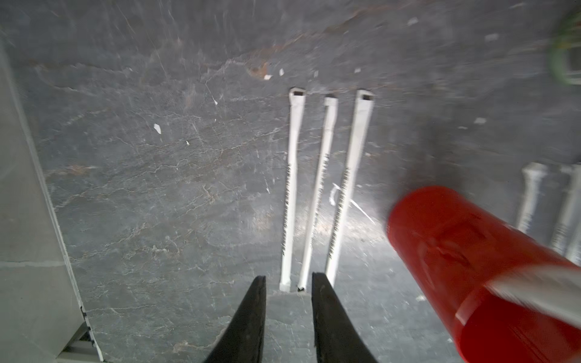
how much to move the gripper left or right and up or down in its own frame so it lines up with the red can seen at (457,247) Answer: Right: 12.2cm, then down: 2.5cm
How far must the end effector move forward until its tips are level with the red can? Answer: 4.8cm
